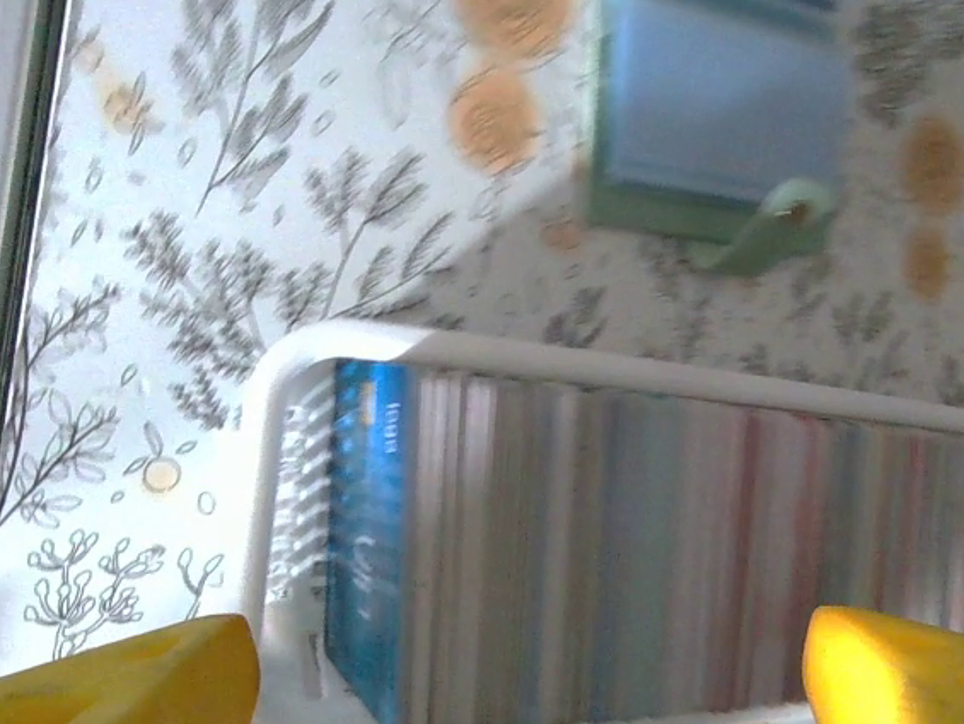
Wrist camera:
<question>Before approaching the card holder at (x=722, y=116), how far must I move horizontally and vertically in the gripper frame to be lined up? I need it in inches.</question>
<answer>Right: 2.7 in, up: 2.4 in</answer>
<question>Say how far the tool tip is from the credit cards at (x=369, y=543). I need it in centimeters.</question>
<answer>8.0 cm</answer>
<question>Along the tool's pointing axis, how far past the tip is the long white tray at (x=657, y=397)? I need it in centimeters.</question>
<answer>8.5 cm</answer>
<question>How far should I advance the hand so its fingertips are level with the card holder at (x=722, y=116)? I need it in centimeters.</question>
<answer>17.3 cm</answer>
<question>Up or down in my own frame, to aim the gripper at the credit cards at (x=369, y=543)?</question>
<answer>Down</answer>
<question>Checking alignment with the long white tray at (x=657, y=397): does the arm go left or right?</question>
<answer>Right</answer>
